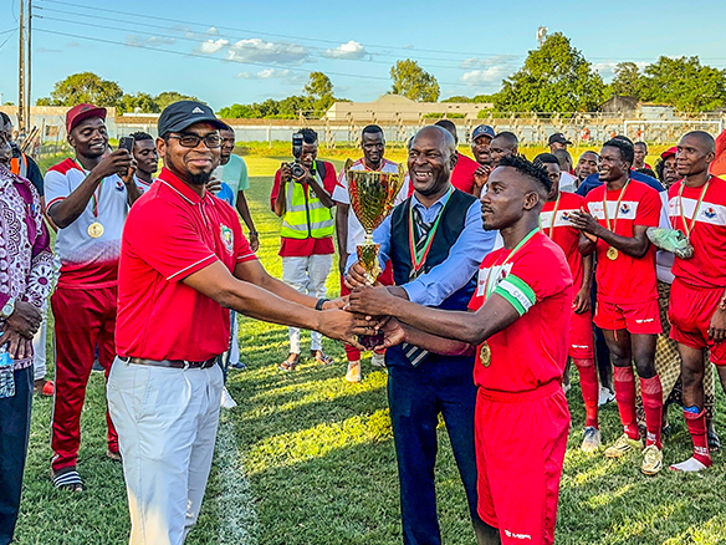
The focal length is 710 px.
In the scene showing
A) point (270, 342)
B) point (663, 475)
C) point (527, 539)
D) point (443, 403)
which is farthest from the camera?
point (270, 342)

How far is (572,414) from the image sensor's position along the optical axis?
21.0 feet

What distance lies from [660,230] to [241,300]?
356 centimetres

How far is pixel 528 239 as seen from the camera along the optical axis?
2.93 m

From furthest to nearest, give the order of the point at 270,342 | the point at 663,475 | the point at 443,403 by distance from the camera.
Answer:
the point at 270,342, the point at 663,475, the point at 443,403

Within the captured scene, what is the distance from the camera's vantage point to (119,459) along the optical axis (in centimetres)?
535

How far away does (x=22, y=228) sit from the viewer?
12.3 feet

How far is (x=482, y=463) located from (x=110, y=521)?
2.57 metres

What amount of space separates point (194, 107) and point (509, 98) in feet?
207

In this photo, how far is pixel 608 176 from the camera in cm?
552

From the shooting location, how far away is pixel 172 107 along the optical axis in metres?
3.05

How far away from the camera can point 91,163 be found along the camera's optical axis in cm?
501

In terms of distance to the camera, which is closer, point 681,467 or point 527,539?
point 527,539

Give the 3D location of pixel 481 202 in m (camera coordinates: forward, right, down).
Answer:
(3.08, 0.52, -0.31)

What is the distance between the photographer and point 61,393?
4.88 meters

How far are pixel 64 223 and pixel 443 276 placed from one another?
2.74m

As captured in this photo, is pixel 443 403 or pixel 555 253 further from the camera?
pixel 443 403

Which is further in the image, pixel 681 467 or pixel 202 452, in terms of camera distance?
pixel 681 467

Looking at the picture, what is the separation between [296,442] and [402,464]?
2.31 metres

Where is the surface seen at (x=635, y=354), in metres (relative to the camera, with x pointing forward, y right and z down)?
(5.36, 2.09, 0.62)

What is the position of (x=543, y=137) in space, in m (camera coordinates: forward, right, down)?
(50.20, 12.89, -9.61)

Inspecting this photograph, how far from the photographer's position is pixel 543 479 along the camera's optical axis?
9.21 feet

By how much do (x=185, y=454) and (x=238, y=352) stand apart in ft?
15.9
